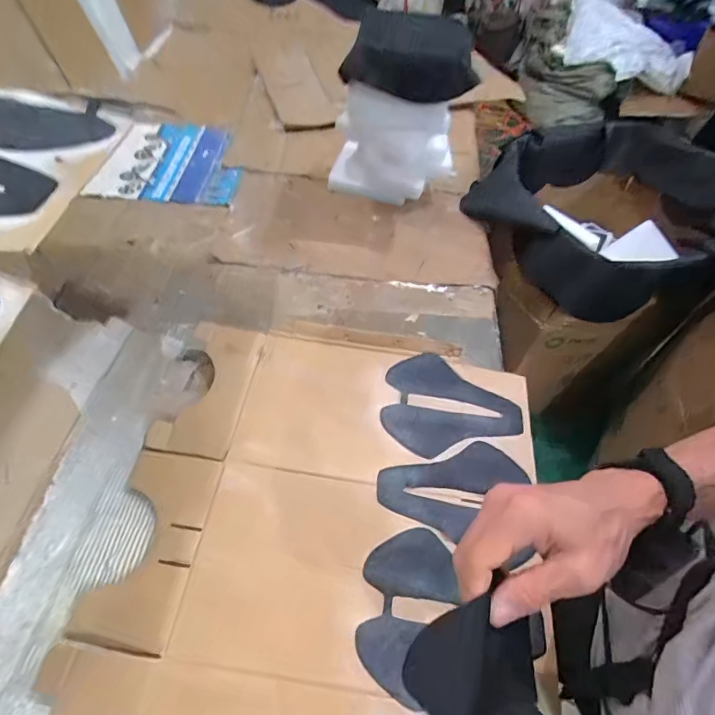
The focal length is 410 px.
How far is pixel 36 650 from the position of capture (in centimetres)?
48.8

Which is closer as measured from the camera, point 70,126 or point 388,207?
point 70,126

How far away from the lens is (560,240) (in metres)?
0.993

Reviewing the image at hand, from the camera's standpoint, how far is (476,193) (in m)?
1.222

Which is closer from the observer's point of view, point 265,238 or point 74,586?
point 74,586

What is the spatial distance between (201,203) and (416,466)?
885mm

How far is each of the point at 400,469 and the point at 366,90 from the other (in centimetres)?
76.3

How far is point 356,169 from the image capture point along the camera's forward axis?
1.119 meters

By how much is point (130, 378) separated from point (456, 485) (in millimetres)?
574

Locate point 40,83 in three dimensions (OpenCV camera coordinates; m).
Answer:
(-0.887, -0.767, 1.159)

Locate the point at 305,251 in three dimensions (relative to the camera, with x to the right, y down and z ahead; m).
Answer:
(-0.126, -0.259, 1.009)

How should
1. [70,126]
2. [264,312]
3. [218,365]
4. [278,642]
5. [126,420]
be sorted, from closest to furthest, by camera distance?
[70,126] < [278,642] < [126,420] < [218,365] < [264,312]

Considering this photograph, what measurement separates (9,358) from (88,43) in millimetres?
1131

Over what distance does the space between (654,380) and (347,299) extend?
3.185 ft

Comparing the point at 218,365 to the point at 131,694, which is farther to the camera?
the point at 218,365

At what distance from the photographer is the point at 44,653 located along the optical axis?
1.599 ft

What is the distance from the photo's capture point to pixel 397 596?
1.784ft

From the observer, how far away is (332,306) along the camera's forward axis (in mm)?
893

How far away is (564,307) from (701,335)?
1.293 feet

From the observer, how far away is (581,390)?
1.277m

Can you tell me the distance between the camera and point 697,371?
1.170 meters

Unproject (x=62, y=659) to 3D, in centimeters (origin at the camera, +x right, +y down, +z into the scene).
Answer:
(-34.6, 35.4, 48.6)

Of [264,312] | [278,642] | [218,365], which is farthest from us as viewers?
[264,312]
